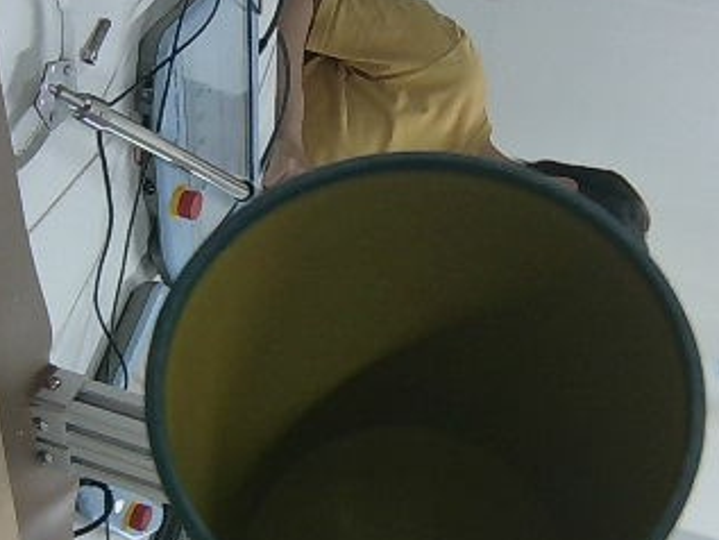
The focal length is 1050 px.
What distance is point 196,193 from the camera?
0.982m

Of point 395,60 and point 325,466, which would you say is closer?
point 325,466

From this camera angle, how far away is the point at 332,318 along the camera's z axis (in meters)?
0.184

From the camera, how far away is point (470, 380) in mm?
197

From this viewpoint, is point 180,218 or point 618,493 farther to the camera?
point 180,218

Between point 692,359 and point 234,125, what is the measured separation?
98.2 centimetres

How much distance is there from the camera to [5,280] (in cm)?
57.0

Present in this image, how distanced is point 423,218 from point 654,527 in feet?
0.194

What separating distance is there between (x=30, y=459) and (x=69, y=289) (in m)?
0.262

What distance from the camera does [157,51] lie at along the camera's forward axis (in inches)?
34.77

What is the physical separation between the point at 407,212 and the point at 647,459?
0.053m

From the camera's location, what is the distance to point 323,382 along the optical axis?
196 mm

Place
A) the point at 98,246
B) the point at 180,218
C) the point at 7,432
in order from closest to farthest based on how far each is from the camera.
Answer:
the point at 7,432
the point at 98,246
the point at 180,218

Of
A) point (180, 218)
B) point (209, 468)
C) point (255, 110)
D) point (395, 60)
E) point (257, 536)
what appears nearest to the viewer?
point (209, 468)

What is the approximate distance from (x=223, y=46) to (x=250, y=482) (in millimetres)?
856

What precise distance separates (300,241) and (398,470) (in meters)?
0.065

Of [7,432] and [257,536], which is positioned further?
[7,432]

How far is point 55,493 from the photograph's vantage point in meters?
0.709

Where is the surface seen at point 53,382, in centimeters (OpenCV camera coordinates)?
(-18.7, 6.8, 64.1)

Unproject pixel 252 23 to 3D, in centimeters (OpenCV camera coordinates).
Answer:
(-10.8, -25.1, 106.8)

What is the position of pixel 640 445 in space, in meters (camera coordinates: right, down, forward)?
(0.043, 0.027, 0.164)

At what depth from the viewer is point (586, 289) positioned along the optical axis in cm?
16.4

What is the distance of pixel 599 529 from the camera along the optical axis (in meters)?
0.180
